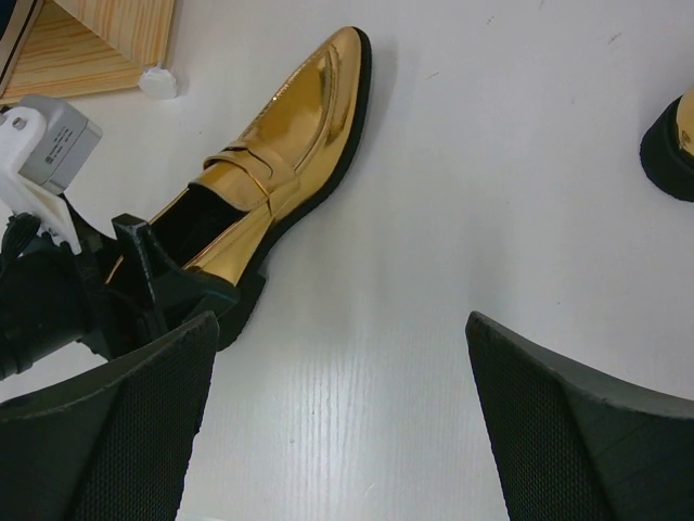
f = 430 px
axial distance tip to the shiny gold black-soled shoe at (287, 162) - 7.2 inches
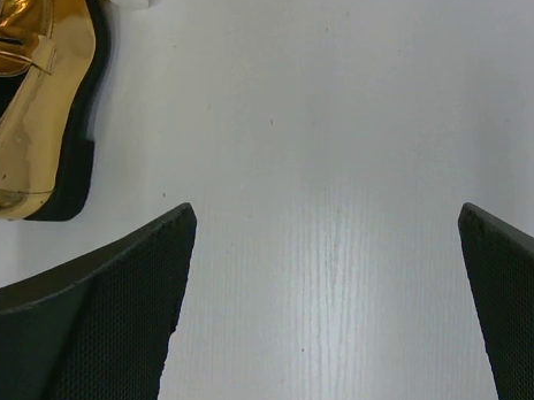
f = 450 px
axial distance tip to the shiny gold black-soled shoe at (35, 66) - 8.7 inches
